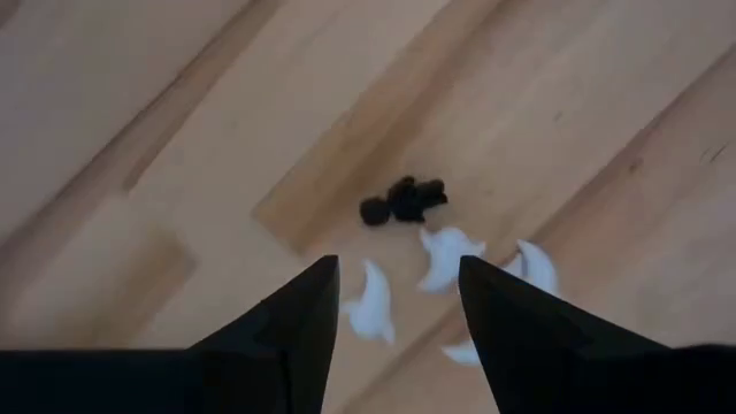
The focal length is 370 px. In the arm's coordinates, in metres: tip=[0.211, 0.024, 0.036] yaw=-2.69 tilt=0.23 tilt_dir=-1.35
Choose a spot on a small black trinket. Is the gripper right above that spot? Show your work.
Small black trinket: at (404, 200)
Where the gripper would land: (388, 241)
Offset right in the picture ≈ 0.006 m
Offset up in the picture ≈ 0.018 m
Picture right, in the arm's axes = (cos(yaw), sin(yaw)) = (cos(-2.69), sin(-2.69)) = (-0.900, -0.436)
Picture up, in the arm's axes = (-sin(yaw), cos(yaw)) = (0.436, -0.900)
Move = offset right · picture right + offset up · picture up = 0.006 · (-0.900, -0.436) + 0.018 · (0.436, -0.900) = (0.002, -0.019) m
Target = tip + move = (0.211, 0.024) + (0.002, -0.019) = (0.213, 0.005) m
Distance to move = √(0.002² + (-0.019)²) = 0.019 m
Lined up (within 0.02 m)? 0.019 < 0.02, so yes
